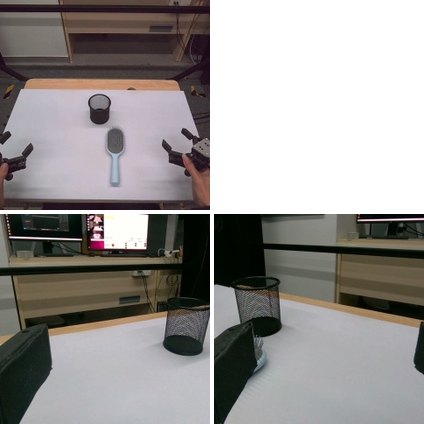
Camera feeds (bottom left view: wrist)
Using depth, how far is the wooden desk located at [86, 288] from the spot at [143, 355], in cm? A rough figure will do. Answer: about 122 cm
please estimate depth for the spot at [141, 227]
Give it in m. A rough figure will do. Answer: about 1.81 m
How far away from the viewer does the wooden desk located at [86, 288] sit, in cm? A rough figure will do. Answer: about 153 cm
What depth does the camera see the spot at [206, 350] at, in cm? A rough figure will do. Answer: about 38 cm
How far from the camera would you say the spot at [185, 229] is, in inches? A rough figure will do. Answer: about 55 in
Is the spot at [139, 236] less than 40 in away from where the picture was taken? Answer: no
